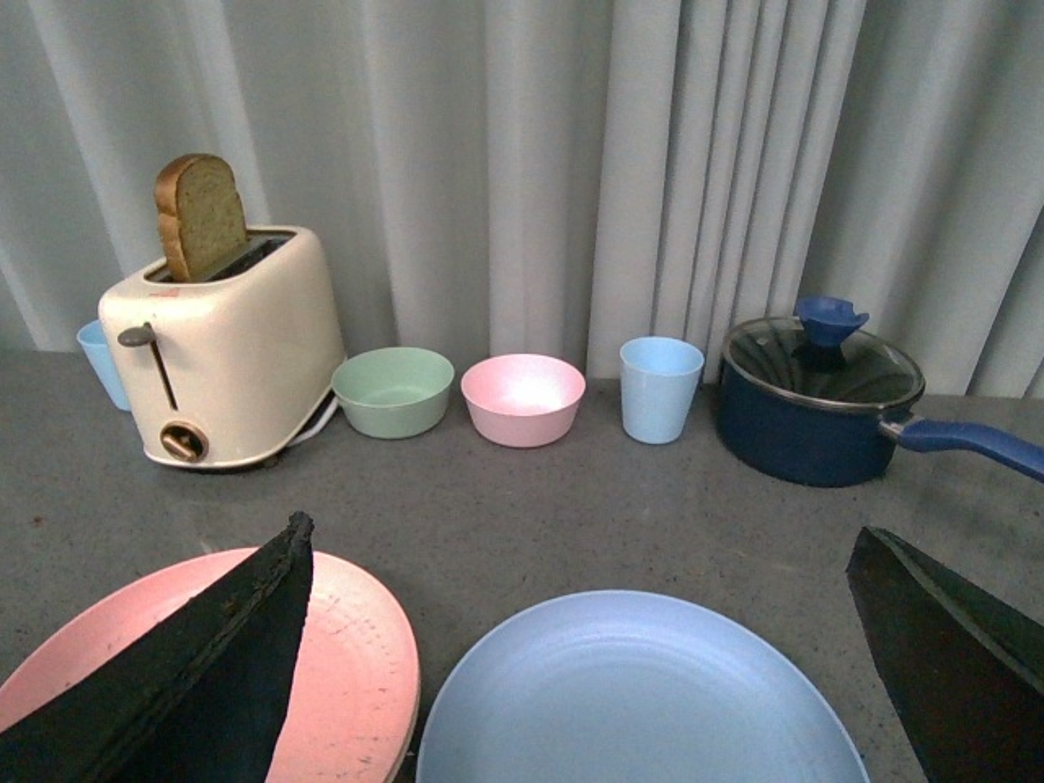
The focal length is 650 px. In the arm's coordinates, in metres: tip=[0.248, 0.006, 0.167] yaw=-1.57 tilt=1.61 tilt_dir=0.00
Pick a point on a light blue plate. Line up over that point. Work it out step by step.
Light blue plate: pixel (637, 694)
Spot straight below the gripper: below the image
Error right in the image ≈ 0.052 m
Error up in the image ≈ 0.181 m
Image right, in the arm's axes = (cos(yaw), sin(yaw)) = (cos(-1.57), sin(-1.57)) = (0.001, -1.000)
Image up, in the arm's axes = (-sin(yaw), cos(yaw)) = (1.000, 0.001)
Move = error right × image right + error up × image up = 0.052 × (0.001, -1.000) + 0.181 × (1.000, 0.001) = (0.181, -0.052) m
New position = tip + move = (0.248, 0.006) + (0.181, -0.052) = (0.429, -0.046) m
Distance to move = √(0.181² + (-0.052)²) = 0.188 m
Lined up already (within 0.02 m)? 0.188 ≥ 0.02, so no
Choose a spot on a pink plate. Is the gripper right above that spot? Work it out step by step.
Pink plate: pixel (351, 654)
Spot straight below the gripper: below the image
Error right in the image ≈ -0.121 m
Error up in the image ≈ 0.200 m
Image right, in the arm's axes = (cos(yaw), sin(yaw)) = (cos(-1.57), sin(-1.57)) = (0.001, -1.000)
Image up, in the arm's axes = (-sin(yaw), cos(yaw)) = (1.000, 0.001)
Move = error right × image right + error up × image up = -0.121 × (0.001, -1.000) + 0.200 × (1.000, 0.001) = (0.200, 0.121) m
New position = tip + move = (0.248, 0.006) + (0.200, 0.121) = (0.448, 0.127) m
Distance to move = √(0.200² + 0.121²) = 0.234 m
Lined up (within 0.02 m)? 0.234 ≥ 0.02, so no
